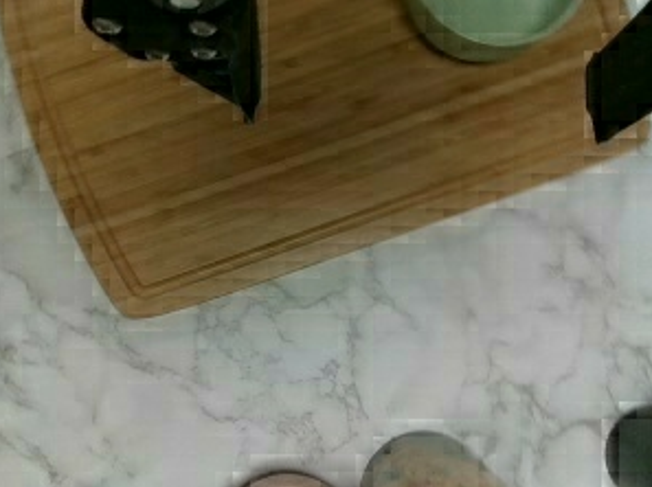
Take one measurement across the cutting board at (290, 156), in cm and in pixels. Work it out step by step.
True size ≈ 40.8 cm
Edge pixels: (40, 156), (611, 156)
Apparent size = 611 - 40 = 571 px
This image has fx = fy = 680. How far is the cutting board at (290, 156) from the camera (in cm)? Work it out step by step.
Depth = focal length * true size / apparent size = 680 * 40.8 / 571 = 48.6 cm
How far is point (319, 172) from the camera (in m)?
0.484
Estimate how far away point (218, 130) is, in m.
0.482
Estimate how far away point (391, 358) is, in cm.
49.3
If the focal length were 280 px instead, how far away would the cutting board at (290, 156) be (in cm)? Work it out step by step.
Depth = focal length * true size / apparent size = 280 * 40.8 / 571 = 20.0 cm
